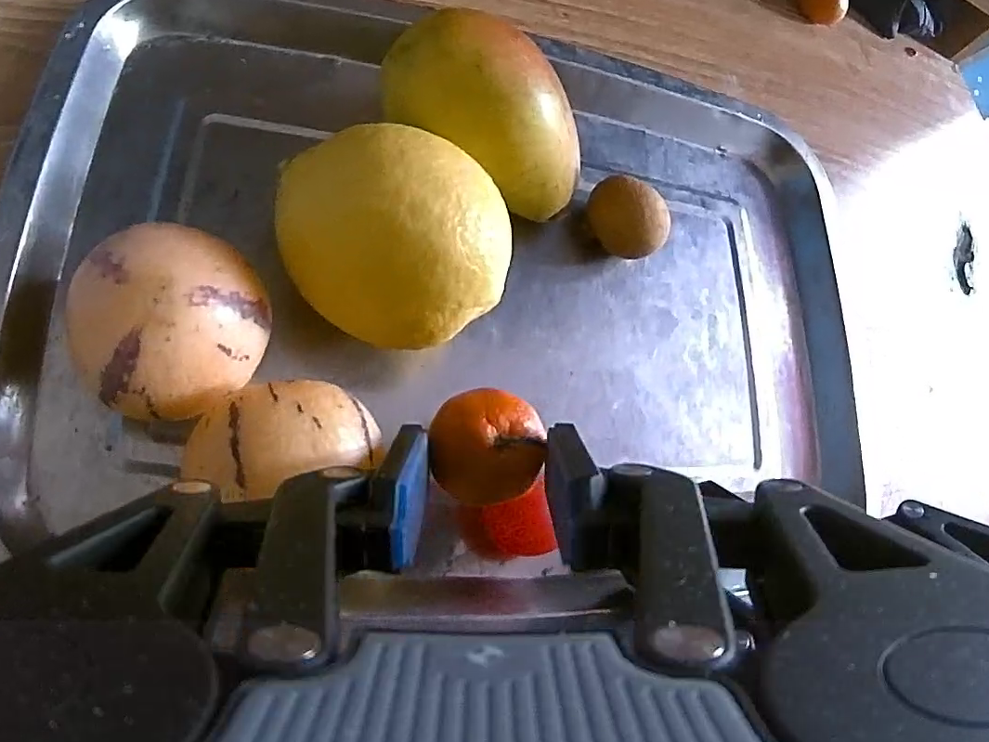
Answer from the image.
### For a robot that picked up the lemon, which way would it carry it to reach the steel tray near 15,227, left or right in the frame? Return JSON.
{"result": "left"}

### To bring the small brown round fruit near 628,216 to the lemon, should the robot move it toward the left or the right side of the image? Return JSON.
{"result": "left"}

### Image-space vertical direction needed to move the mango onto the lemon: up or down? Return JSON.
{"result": "down"}

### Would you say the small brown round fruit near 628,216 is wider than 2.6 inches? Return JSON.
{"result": false}

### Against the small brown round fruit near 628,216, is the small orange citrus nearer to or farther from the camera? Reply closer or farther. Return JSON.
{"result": "closer"}

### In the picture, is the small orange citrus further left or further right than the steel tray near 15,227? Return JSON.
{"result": "right"}

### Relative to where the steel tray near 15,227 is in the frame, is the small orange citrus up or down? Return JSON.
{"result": "down"}

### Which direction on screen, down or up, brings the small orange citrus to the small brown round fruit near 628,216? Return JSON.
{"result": "up"}

